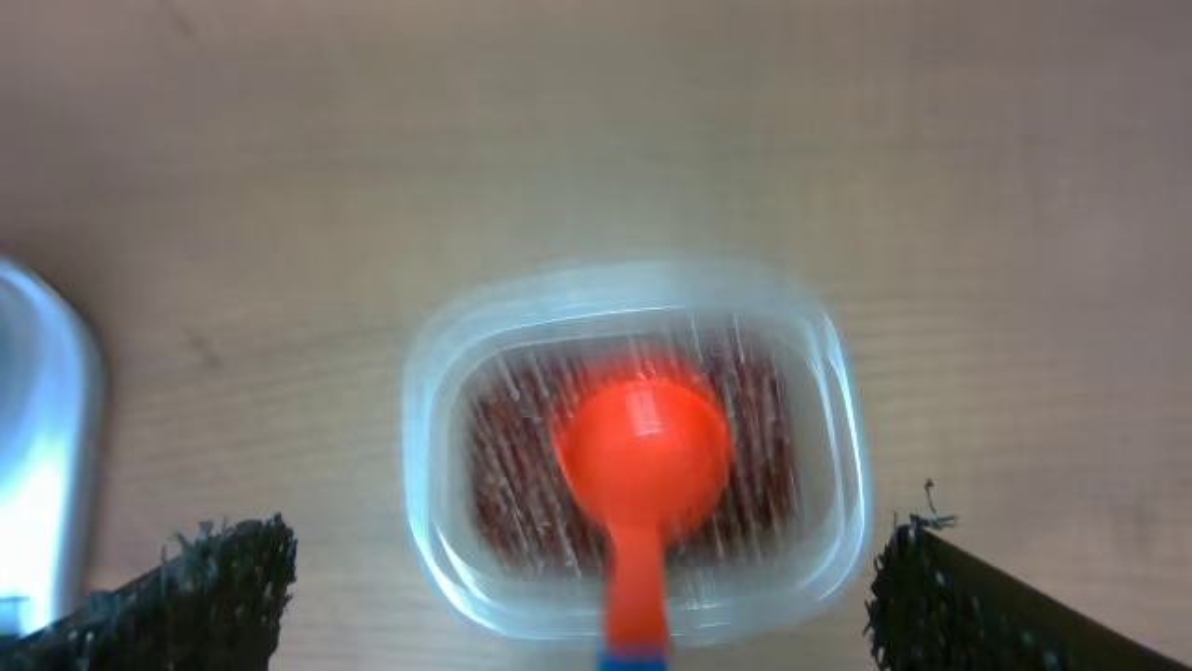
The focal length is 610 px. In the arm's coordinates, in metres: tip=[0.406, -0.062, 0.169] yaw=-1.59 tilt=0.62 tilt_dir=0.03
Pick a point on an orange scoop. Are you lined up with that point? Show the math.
Orange scoop: pixel (643, 448)
Spot straight below the gripper: (604, 495)
Offset right in the picture ≈ 0.015 m
Offset up in the picture ≈ 0.016 m
Picture right, in the arm's axes = (cos(yaw), sin(yaw)) = (cos(-1.59), sin(-1.59)) = (-0.019, -1.000)
Picture up, in the arm's axes = (-sin(yaw), cos(yaw)) = (1.000, -0.019)
Move = offset right × picture right + offset up × picture up = 0.015 × (-0.019, -1.000) + 0.016 × (1.000, -0.019) = (0.016, -0.015) m
Target = tip + move = (0.406, -0.062) + (0.016, -0.015) = (0.422, -0.077) m
Length of the move = √(0.016² + (-0.015)²) = 0.022 m
Lined up (within 0.02 m)? 0.022 ≥ 0.02, so no
